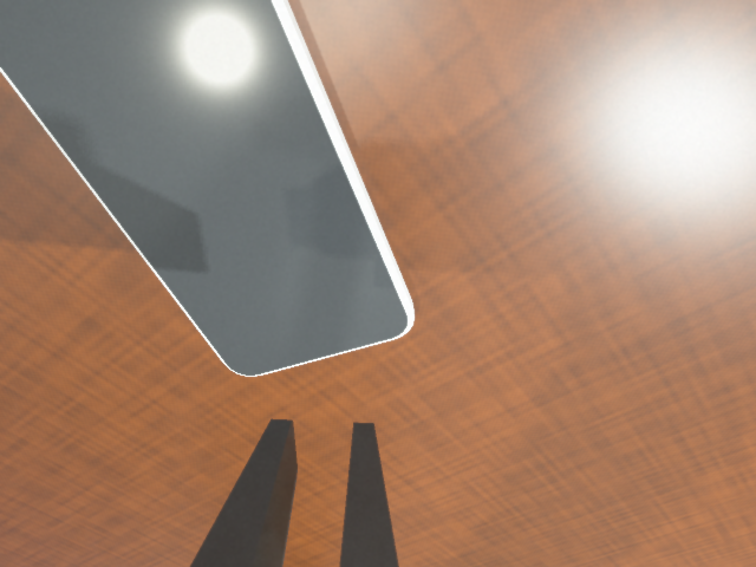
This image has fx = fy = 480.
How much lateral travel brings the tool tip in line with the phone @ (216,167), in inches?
left by 1.3 inches
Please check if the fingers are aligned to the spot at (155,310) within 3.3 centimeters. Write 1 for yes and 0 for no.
0
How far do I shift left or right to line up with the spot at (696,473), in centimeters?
right by 15.1 centimeters
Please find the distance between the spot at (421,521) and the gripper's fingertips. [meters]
0.167 meters
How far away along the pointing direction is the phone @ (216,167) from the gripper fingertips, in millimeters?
57 millimeters
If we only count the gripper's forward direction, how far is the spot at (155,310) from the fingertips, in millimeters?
66 millimeters
